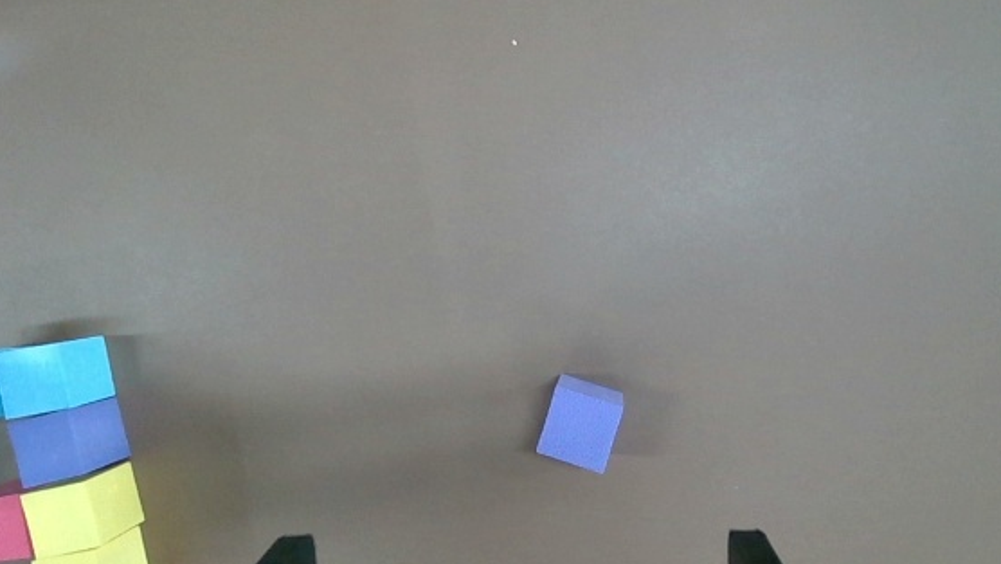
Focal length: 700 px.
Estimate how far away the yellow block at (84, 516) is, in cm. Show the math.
True size ≈ 6.1 cm
Endpoints: (74, 482), (94, 547)
Size in pixels = sqrt((94 - 74)^2 + (547 - 482)^2) = 68 px
Depth = focal length * true size / size in pixels = 700 * 6.1 / 68 = 62.8 cm
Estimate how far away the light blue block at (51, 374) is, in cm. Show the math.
True size ≈ 5.9 cm
Endpoints: (45, 344), (58, 410)
Size in pixels = sqrt((58 - 45)^2 + (410 - 344)^2) = 67 px
Depth = focal length * true size / size in pixels = 700 * 5.9 / 67 = 61.6 cm
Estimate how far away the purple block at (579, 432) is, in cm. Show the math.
True size ≈ 6.8 cm
Endpoints: (570, 462), (594, 384)
Size in pixels = sqrt((594 - 570)^2 + (462 - 384)^2) = 82 px
Depth = focal length * true size / size in pixels = 700 * 6.8 / 82 = 58.0 cm
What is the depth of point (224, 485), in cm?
66.7
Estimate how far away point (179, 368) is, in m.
0.664
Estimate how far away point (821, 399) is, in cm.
62.3
